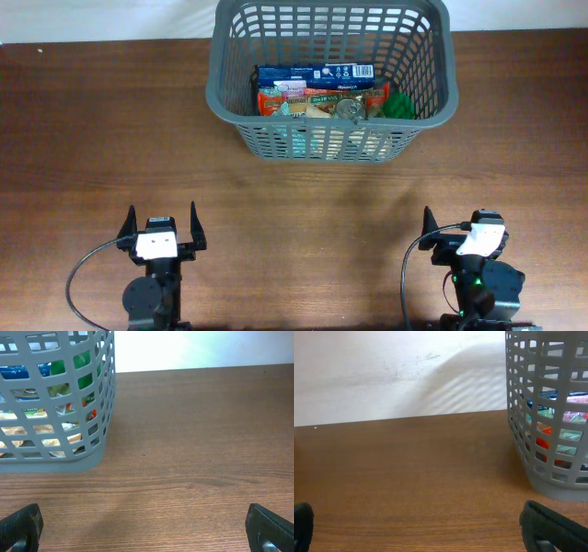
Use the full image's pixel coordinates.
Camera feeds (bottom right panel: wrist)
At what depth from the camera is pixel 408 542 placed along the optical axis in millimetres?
262

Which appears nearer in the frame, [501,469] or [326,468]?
[501,469]

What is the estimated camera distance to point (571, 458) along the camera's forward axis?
0.260 m

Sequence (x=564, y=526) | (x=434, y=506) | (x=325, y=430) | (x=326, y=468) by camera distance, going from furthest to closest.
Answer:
1. (x=325, y=430)
2. (x=326, y=468)
3. (x=434, y=506)
4. (x=564, y=526)

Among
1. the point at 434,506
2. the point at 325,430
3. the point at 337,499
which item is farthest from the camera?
the point at 325,430

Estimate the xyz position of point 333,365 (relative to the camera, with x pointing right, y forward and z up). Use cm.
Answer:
(-30.8, 54.4, 21.6)

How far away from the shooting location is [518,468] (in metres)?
0.378

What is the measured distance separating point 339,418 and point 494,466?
0.509 metres

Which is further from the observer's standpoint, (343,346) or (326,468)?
(343,346)

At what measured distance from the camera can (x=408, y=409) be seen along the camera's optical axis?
24.12 inches

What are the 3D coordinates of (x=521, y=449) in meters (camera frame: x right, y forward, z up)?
(0.139, 0.359, -0.014)

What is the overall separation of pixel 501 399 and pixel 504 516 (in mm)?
395

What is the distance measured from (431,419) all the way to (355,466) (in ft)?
0.868

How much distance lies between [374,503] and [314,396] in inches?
18.05

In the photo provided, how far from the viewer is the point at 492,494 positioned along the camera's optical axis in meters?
0.326

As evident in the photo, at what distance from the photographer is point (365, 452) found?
46.6 centimetres

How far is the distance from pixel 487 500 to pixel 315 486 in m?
0.325

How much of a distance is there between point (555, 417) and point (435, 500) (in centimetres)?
20.3

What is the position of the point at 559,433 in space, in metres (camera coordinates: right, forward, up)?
(0.138, 0.245, 0.009)

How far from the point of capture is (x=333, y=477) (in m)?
0.392

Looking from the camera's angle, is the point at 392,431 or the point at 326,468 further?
the point at 392,431

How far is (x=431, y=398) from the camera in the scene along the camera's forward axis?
1.954ft

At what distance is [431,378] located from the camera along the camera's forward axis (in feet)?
1.856
